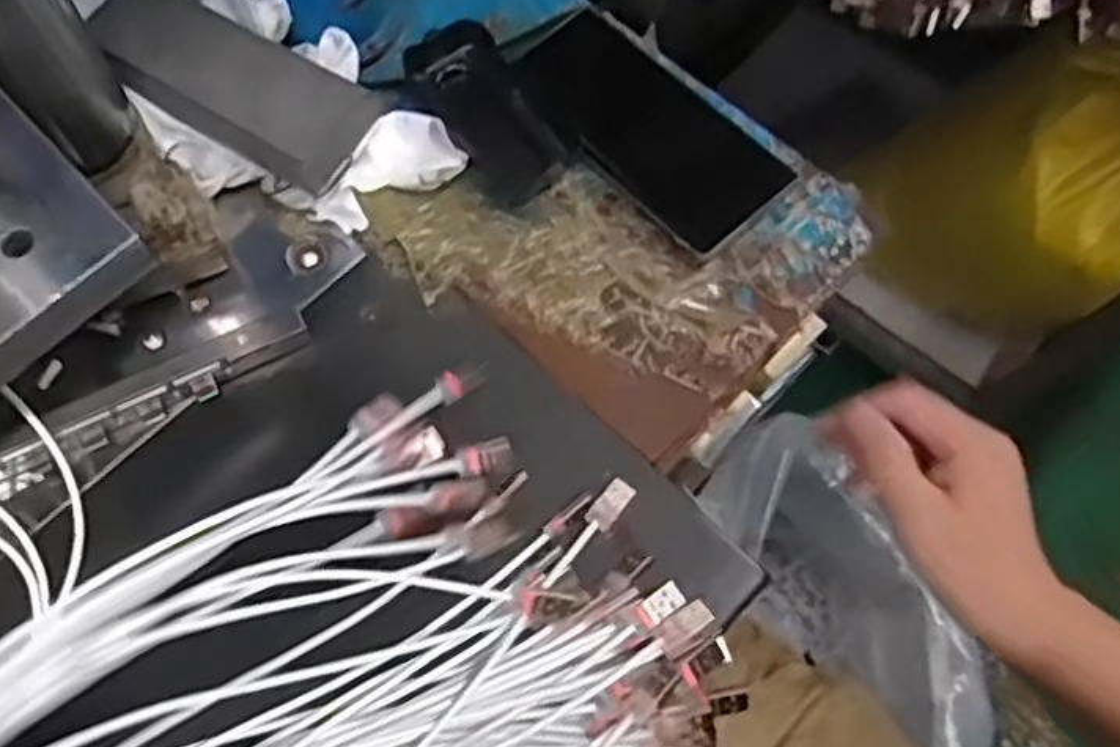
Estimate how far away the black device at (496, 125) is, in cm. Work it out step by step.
Opposite edges: (427, 33), (535, 197)
Real size ≈ 10.6 cm
Apparent size = √((535 − 427)² + (197 − 33)²) = 196 px
Focal length ≈ 890 px
Distance = focal length × real size ÷ apparent size = 890 × 10.6 ÷ 196 = 48.1 cm
